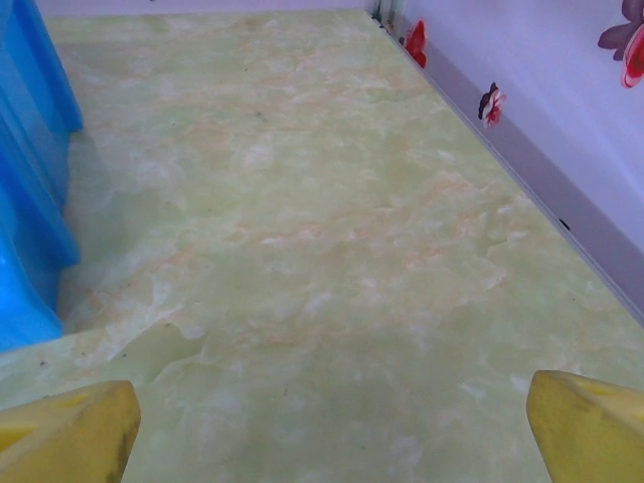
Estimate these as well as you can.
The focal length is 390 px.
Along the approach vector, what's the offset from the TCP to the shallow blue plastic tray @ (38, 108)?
It's 18.9 centimeters.
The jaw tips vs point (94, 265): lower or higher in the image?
The jaw tips are lower in the image.
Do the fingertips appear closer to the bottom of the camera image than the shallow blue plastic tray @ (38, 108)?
Yes.
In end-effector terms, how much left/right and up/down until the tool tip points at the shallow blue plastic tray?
Go 18.3 centimeters to the left and 4.6 centimeters up.
